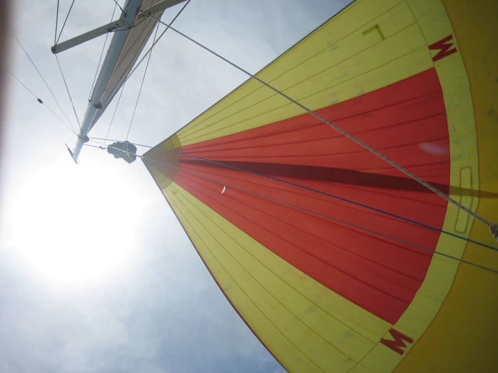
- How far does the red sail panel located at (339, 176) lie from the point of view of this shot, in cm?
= 358
